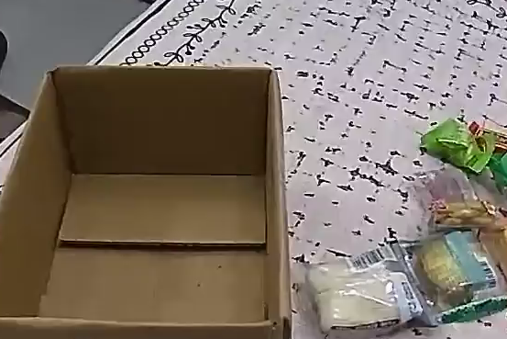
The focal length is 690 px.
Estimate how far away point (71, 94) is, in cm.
44.9
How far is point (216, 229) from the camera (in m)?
0.458
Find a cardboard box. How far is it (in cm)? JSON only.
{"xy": [132, 274], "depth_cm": 43.7}
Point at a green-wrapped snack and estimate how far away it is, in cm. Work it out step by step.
Position in the image: (447, 141)
Edges: (430, 129), (490, 158)
Size in the image = √((490 − 430)² + (158 − 129)²) = 67 px
Physical size ≈ 5.4 cm
Depth = focal length × physical size ÷ size in the image = 690 × 5.4 ÷ 67 = 55.6 cm
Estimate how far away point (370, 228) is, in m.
0.483
